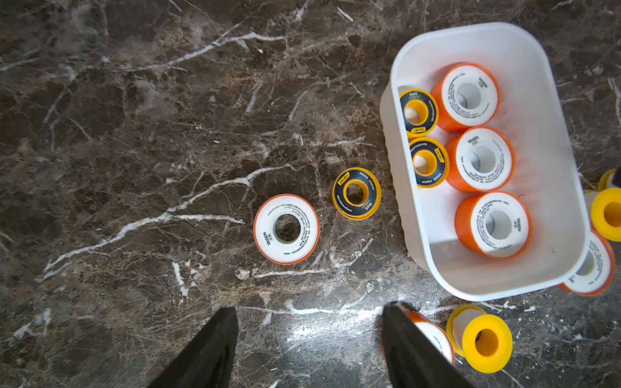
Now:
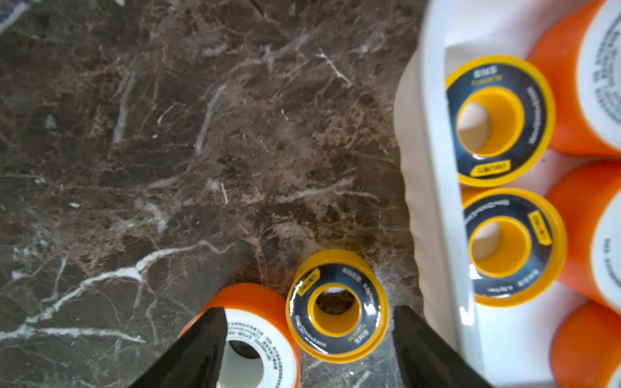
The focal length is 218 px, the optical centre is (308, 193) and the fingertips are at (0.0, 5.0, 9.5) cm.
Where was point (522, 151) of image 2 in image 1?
[428, 124]
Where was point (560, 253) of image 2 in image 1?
[447, 165]
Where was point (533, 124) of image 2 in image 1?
[431, 114]
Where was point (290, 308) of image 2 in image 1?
[334, 191]
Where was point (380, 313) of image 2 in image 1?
[377, 194]
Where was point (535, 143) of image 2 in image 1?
[433, 121]
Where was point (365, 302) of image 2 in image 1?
[370, 188]
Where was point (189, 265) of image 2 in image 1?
[278, 177]
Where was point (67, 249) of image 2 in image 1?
[206, 166]
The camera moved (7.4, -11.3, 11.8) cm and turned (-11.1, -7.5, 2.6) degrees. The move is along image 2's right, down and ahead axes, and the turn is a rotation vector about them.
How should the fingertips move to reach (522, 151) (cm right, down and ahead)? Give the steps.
Same point in image 1: (428, 124)
Lens distortion: small
Corrected for the turn = (428, 124) rotated by (11.1, 7.5, -2.6) degrees = (477, 57)
Parallax in y = 57 − 151 = -94 px
Pixels from centre = 57 − 193 = -136 px
Depth = (focal length × move down − pixels from centre × move ahead) / parallax = (218 × (-11.3) − (-136) × 11.8) / (-94) = (-2463.4 − (-1604.8)) / (-94) = -858.6 / (-94) = 9.1 cm
Right of the camera = (x − centre x) × depth / focal length = (522 − 308) × 9.1 / 218 = 8.9 cm
Down from the camera = (y − centre y) × depth / focal length = (151 − 193) × 9.1 / 218 = -1.8 cm
Offset = (right, down, depth) − fingertips = (8.9, -1.8, 9.1) − (0.0, 5.0, 9.5) = (8.9, -6.8, -0.4) cm
Would the fingertips close on that exact spot? no
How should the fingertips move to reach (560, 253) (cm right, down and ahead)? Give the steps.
Same point in image 1: (447, 165)
Lens distortion: small
Corrected for the turn = (447, 165) rotated by (11.1, 7.5, -2.6) degrees = (497, 107)
Parallax in y = 107 − 253 = -146 px
Pixels from centre = 107 − 193 = -86 px
Depth = (focal length × move down − pixels from centre × move ahead) / parallax = (218 × (-11.3) − (-86) × 11.8) / (-146) = (-2463.4 − (-1014.8)) / (-146) = -1448.6 / (-146) = 9.9 cm
Right of the camera ≈ 11.6 cm
Down from the camera ≈ 2.5 cm
Offset = (right, down, depth) − fingertips = (11.6, 2.5, 9.9) − (0.0, 5.0, 9.5) = (11.6, -2.5, 0.4) cm
Would the fingertips close on that exact spot? no
